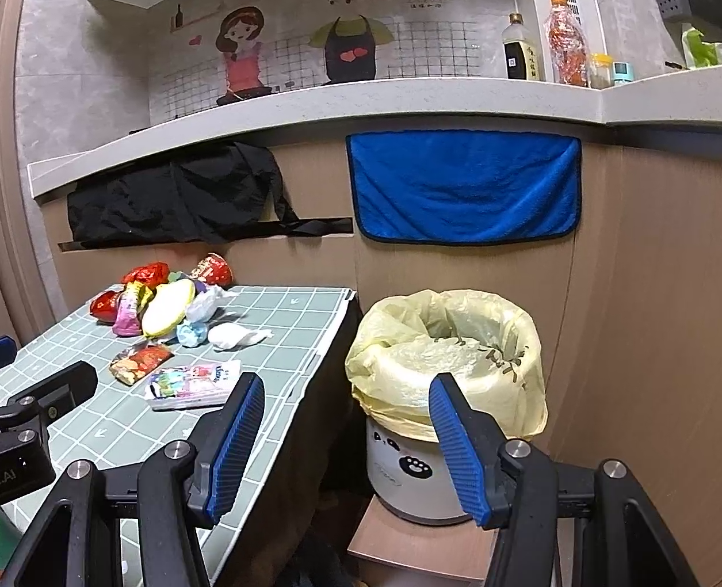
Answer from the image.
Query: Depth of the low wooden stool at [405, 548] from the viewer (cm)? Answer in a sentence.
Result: In this image, the depth of the low wooden stool at [405, 548] is roughly 42.6 cm.
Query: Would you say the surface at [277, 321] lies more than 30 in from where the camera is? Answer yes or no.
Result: No
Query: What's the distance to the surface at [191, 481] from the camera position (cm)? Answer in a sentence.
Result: The z-distance from the camera to the surface at [191, 481] is 6.7 cm.
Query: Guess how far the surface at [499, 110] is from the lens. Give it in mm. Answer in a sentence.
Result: The camera sees the surface at [499, 110] at a depth of 419 mm.
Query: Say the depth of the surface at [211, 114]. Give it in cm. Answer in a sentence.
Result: Looking through the camera, the surface at [211, 114] is about 49.6 cm away.
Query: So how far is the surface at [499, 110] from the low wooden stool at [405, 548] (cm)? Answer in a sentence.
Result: The direct distance between the surface at [499, 110] and the low wooden stool at [405, 548] works out to 64.6 cm.
